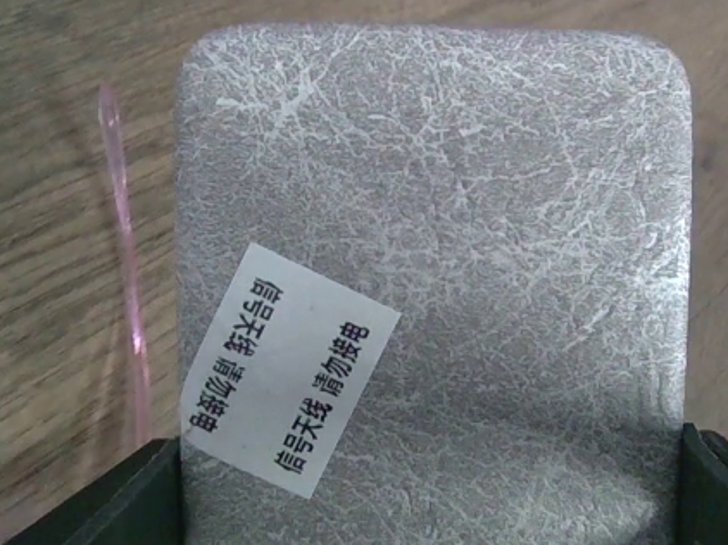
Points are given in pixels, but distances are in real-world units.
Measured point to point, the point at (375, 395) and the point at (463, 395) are 0.4 inches apart.
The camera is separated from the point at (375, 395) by 3.3 inches.
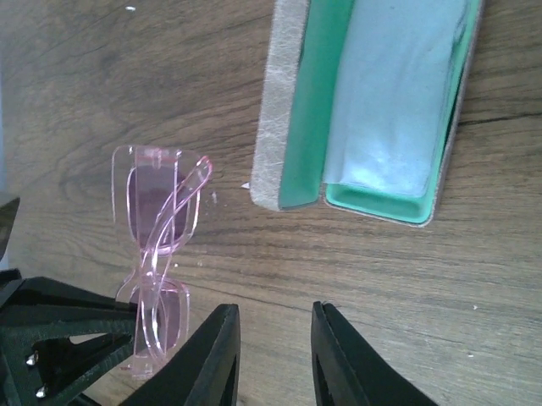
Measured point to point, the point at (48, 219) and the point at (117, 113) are 8.9 inches apart.
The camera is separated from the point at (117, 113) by 14.5 inches.
